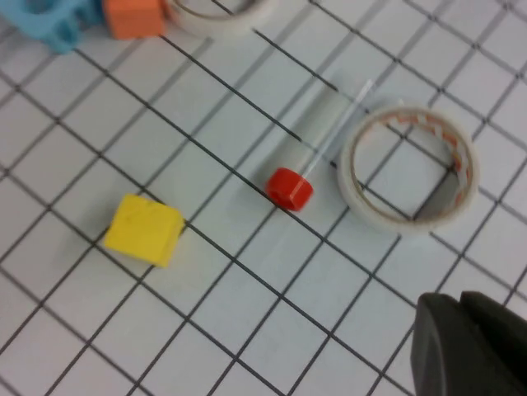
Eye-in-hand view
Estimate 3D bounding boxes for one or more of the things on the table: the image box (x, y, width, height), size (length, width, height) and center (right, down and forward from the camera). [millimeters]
- white tube with red cap: [266, 81, 108, 130]; [117, 35, 26]; [37, -45, 351] mm
- white tape roll: [338, 106, 141, 128]; [94, 89, 21]; [97, -18, 347] mm

